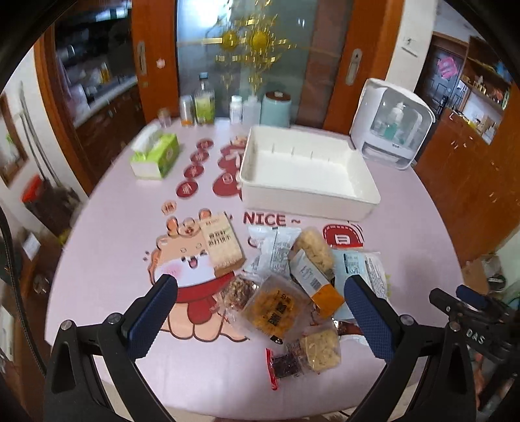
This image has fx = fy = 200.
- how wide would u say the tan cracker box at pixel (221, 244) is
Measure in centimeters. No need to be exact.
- 6 cm
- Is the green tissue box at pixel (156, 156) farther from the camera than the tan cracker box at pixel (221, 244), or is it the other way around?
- the green tissue box
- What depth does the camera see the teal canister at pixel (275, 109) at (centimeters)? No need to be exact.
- 59 cm
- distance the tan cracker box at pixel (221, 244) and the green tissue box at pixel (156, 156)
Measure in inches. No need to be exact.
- 11 in
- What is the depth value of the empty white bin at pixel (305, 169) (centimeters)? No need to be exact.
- 56 cm
